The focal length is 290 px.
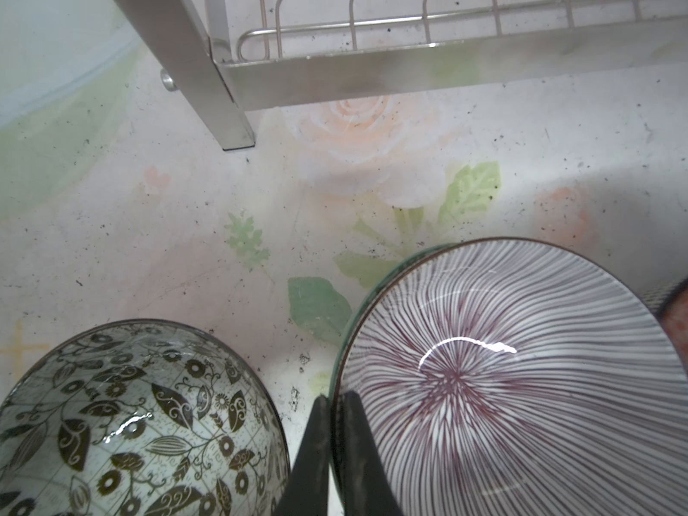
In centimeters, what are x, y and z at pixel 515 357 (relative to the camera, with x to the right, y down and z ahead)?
(7.4, 4.0, 12.8)

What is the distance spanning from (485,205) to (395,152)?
66 mm

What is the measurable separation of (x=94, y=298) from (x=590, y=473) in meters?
0.251

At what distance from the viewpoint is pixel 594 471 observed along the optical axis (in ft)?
0.366

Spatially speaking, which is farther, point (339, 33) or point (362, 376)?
point (339, 33)

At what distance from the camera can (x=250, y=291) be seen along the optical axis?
17.3 cm

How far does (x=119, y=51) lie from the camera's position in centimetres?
18.0

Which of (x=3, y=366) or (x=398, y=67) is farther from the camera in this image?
(x=3, y=366)

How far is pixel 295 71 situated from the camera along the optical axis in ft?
0.391

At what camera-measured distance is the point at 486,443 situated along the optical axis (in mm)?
127

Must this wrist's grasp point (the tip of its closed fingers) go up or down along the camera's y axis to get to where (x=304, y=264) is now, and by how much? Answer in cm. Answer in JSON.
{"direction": "up", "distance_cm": 4.5}

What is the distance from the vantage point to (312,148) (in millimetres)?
182

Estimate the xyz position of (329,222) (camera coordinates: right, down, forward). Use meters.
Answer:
(-0.010, -0.021, 0.179)

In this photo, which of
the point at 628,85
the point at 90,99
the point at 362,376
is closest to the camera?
the point at 362,376

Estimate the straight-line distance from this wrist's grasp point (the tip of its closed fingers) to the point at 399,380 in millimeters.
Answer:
43

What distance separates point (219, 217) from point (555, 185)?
21.5cm

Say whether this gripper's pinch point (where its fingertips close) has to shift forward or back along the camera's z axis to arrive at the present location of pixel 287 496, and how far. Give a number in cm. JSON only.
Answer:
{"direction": "back", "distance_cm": 3.8}

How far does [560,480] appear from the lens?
115 millimetres

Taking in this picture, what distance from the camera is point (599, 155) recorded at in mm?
192

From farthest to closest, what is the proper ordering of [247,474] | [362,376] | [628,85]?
[628,85], [247,474], [362,376]

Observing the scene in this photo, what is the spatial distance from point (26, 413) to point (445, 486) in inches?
6.75

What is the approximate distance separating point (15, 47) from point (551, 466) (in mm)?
361

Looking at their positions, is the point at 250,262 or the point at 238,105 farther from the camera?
the point at 250,262

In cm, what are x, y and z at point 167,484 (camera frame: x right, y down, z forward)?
(-9.1, 11.0, 15.1)

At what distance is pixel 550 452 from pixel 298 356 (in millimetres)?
122

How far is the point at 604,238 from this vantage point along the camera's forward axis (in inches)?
7.42

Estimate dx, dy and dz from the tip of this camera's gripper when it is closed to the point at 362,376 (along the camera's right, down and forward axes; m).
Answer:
(0.010, -0.003, 0.023)
